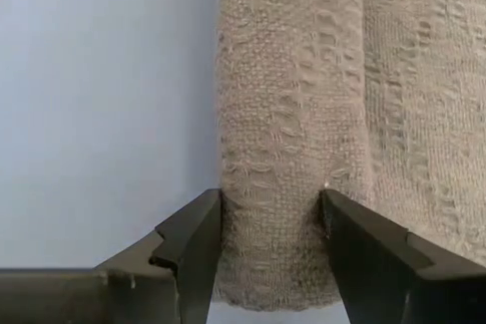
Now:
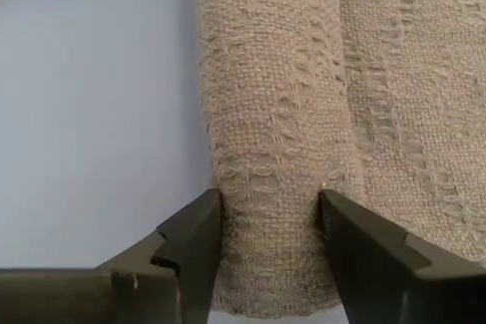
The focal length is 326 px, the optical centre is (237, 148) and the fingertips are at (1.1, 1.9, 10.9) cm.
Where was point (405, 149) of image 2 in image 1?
[412, 160]
